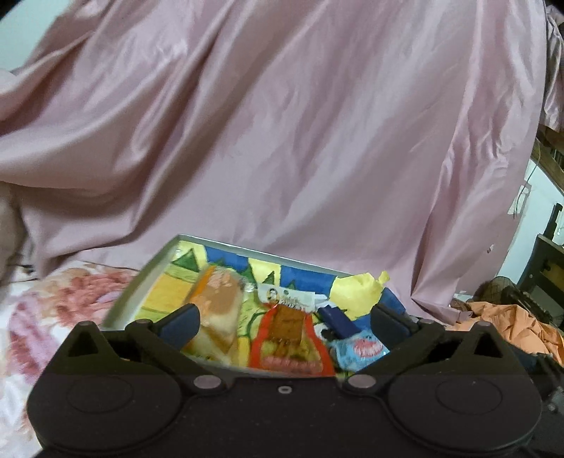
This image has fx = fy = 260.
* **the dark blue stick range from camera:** 33.4 cm
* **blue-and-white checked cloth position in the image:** not in this picture
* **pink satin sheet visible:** yes
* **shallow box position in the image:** 147,267
